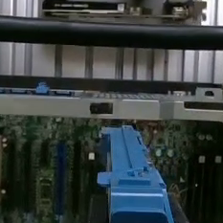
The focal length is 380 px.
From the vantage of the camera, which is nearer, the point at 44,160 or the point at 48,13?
the point at 48,13

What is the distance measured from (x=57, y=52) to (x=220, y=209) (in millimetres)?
291

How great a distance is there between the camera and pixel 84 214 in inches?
19.18

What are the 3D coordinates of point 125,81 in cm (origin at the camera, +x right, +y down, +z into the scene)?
(1.8, -3.8, 47.6)

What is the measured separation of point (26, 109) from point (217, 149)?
0.27 meters

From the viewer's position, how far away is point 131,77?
49.1 centimetres

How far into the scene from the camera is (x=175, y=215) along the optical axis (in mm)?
128

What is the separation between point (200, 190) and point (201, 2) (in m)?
0.24

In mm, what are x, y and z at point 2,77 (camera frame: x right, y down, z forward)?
(-139, -43, 475)

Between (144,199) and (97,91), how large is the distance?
1.175 ft

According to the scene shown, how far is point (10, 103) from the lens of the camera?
12.66 inches

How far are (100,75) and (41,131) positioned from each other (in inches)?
4.14

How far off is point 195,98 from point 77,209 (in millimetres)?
230

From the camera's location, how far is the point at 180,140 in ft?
1.59

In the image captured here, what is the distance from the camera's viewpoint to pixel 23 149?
0.48 metres

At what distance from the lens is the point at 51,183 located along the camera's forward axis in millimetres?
485

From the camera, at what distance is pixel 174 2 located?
43.9 centimetres

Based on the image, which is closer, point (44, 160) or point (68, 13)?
point (68, 13)

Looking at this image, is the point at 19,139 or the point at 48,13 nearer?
the point at 48,13

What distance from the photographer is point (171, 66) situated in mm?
490

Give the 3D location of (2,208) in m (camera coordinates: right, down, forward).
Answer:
(-0.141, 0.125, 0.487)
